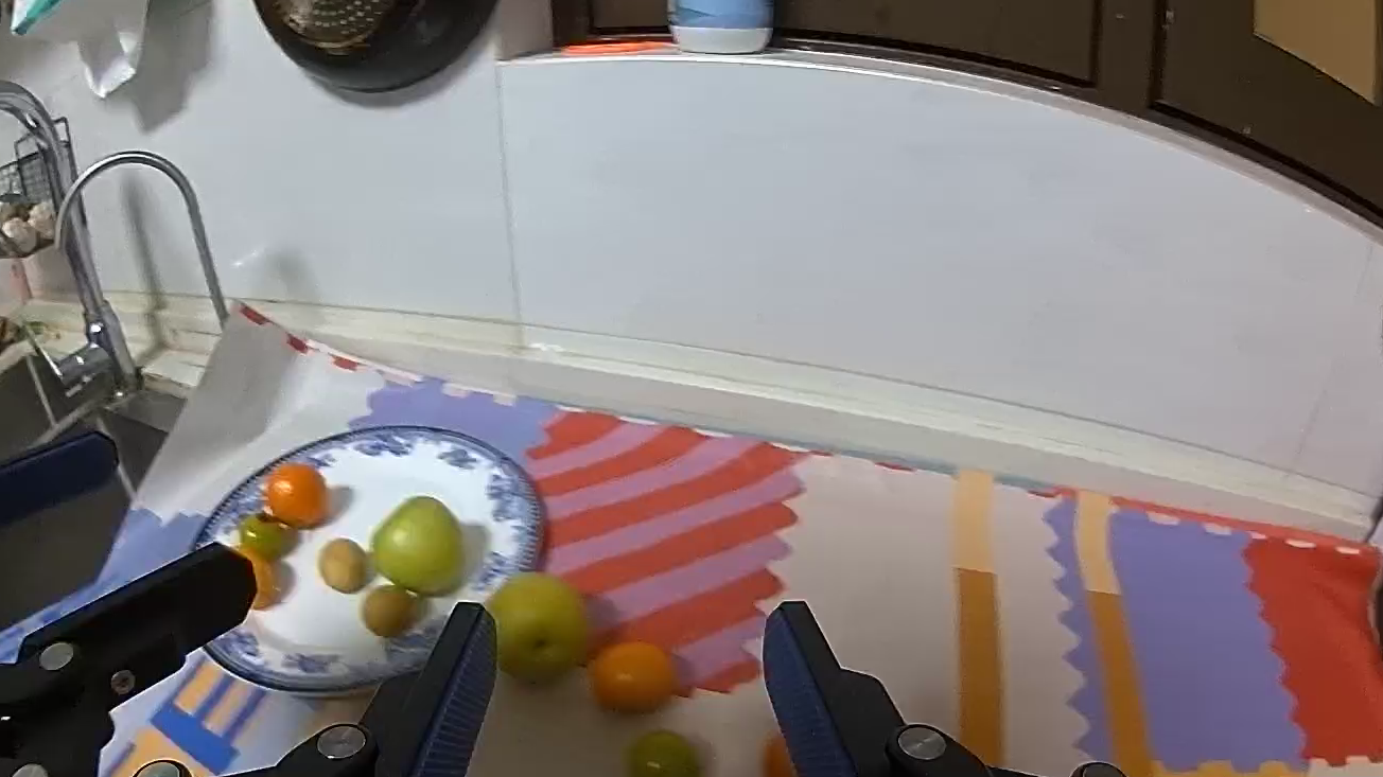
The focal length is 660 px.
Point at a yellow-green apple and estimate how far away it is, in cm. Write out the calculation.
Position in the image: (542, 627)
Endpoints: (530, 573), (552, 681)
Apparent span = sqrt((552 - 530)**2 + (681 - 573)**2) = 110 px
Real span ~ 4.8 cm
Depth = focal length * real span / apparent span = 660 * 4.8 / 110 = 28.8 cm
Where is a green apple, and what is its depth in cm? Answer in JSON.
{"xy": [417, 545], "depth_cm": 30.4}
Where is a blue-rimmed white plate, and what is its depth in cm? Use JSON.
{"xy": [515, 497], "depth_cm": 37.5}
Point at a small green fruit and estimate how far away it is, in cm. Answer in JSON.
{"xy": [664, 764], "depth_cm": 22.7}
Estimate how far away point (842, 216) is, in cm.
33.8
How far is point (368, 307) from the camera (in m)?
0.500
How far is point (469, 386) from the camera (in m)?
0.481
